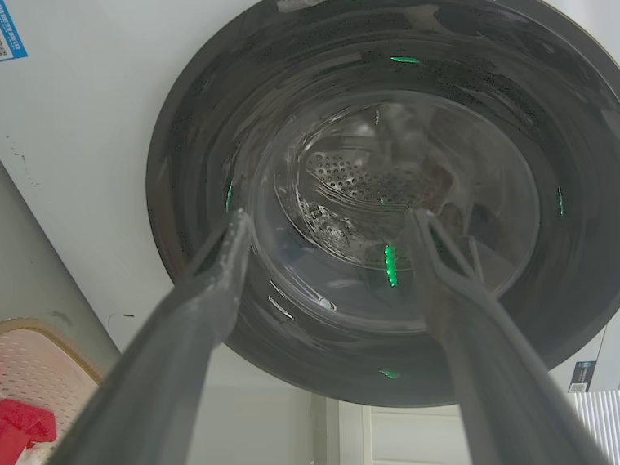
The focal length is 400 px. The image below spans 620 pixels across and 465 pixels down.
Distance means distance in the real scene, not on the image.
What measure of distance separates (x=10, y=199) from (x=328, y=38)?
1.632 ft

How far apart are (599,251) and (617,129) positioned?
0.396ft

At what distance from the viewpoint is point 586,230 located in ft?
1.19

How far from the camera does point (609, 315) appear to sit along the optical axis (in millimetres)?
393

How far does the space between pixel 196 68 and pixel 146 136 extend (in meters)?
0.13

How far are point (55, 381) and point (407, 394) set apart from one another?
422mm

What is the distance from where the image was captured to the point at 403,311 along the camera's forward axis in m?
0.52

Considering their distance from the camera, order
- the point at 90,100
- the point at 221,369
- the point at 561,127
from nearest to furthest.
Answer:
the point at 561,127 → the point at 90,100 → the point at 221,369

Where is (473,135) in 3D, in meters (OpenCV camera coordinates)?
(0.158, -0.094, 0.371)

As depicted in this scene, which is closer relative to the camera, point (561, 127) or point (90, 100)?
point (561, 127)

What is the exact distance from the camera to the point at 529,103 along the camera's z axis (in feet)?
1.05

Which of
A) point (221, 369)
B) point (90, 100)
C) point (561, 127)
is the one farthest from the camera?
point (221, 369)

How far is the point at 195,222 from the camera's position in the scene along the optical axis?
0.45 metres

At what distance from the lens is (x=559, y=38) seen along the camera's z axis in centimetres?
28.3

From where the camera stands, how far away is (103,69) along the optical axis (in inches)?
16.31

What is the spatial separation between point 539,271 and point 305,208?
268mm

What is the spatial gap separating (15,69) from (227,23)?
0.915ft

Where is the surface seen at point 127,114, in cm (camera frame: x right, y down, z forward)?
(-19.8, -12.9, 43.7)

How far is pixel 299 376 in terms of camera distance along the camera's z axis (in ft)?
1.74

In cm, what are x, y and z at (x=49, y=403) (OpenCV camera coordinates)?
(-32.0, 20.9, 52.3)

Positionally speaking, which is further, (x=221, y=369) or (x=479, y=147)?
(x=221, y=369)

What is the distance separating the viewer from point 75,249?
1.915ft

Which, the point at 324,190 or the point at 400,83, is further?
the point at 324,190
